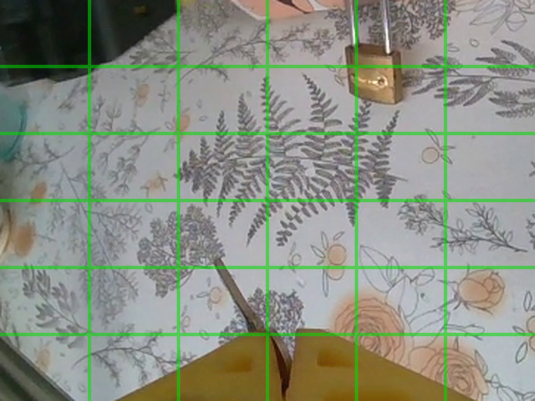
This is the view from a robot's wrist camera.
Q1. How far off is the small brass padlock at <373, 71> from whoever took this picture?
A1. 10.8 inches.

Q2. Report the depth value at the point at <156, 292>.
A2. 14.3 inches.

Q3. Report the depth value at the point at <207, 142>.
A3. 14.5 inches.

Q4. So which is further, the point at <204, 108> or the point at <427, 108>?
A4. The point at <204, 108>.

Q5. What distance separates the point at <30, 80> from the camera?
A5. 8.5 inches.

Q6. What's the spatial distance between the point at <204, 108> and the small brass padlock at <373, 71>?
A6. 5.5 inches.

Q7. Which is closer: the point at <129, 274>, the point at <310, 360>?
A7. The point at <310, 360>.

